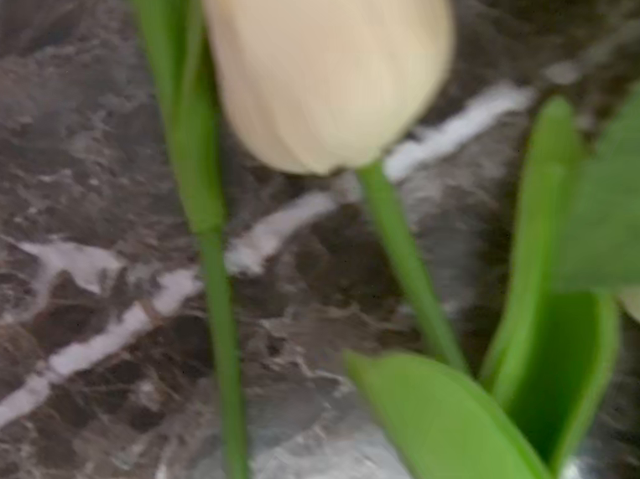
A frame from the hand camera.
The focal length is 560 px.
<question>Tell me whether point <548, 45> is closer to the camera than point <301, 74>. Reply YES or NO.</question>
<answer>NO</answer>
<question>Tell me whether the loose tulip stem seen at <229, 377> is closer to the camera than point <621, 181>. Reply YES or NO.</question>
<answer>NO</answer>
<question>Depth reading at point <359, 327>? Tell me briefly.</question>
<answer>Maybe 0.117m.</answer>
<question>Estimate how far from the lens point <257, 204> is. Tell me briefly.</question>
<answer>The camera is 0.112m from point <257, 204>.</answer>
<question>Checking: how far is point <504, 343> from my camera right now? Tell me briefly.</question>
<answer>0.110m, roughly.</answer>
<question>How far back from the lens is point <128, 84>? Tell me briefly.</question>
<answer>The depth is 0.108m.</answer>
